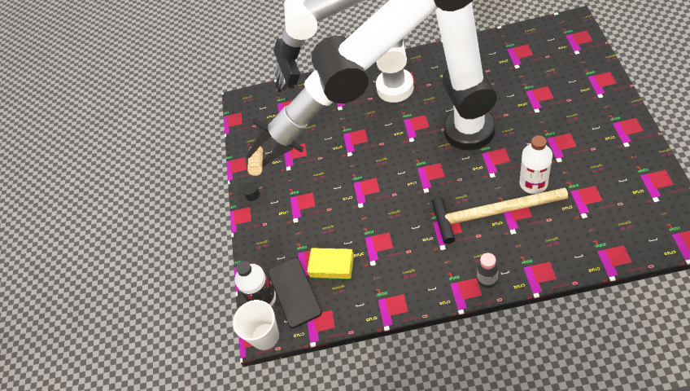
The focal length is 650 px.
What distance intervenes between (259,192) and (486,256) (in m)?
0.589

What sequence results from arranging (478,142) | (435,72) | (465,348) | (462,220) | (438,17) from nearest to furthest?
(438,17), (462,220), (478,142), (435,72), (465,348)

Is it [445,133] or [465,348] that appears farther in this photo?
[465,348]

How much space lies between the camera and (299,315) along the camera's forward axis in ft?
4.609

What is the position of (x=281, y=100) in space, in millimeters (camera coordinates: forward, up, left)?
(1781, 258, 174)

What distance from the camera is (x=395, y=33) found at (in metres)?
1.249

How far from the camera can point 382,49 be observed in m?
1.270

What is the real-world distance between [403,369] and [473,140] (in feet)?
2.883

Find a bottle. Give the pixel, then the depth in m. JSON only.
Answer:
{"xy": [535, 166], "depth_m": 1.402}

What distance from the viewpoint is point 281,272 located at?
57.93 inches

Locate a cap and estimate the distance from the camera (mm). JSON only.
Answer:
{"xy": [251, 191], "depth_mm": 1587}

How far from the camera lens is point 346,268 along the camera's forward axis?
4.663ft

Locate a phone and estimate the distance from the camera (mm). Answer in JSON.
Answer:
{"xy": [294, 292], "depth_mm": 1437}

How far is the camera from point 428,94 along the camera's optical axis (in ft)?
5.592

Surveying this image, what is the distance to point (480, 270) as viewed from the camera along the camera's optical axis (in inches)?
52.47

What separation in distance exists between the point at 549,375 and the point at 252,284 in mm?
1111

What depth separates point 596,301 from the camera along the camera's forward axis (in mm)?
2110

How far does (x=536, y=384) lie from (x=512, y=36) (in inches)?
40.92

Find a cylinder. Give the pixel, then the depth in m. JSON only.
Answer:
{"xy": [255, 162], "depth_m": 1.439}

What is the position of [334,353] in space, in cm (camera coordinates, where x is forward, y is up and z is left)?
(215.8, -52.0, 3.4)

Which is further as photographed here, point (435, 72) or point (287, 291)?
point (435, 72)
